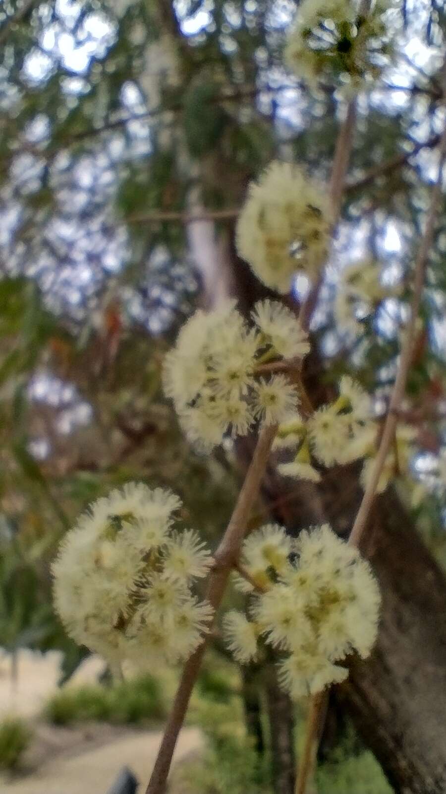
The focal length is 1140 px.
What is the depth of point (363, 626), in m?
0.283
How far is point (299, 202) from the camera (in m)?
0.307
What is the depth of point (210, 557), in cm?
28.6
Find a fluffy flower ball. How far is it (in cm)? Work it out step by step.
Position in the image: (132, 578)
Edges: (116, 489), (146, 664)
Size in the image = √((146 - 116)² + (664 - 489)²) = 178 px
Physical size ≈ 4.3 cm
Distance from the camera = focal length · physical size / size in the image = 1140 · 4.3 / 178 = 27.5 cm
